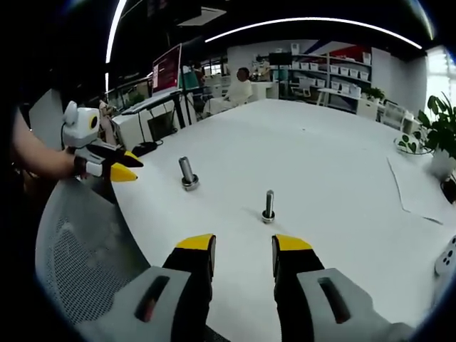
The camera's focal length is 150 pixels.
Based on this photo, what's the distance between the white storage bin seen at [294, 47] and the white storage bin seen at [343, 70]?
1.85 metres.
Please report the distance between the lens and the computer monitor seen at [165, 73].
0.63 metres.
